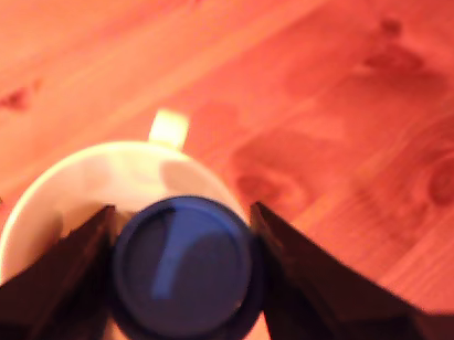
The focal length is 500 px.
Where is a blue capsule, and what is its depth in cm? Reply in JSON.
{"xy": [183, 278], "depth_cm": 10.9}
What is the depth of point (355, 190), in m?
0.27
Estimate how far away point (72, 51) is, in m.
0.28
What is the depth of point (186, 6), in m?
0.31
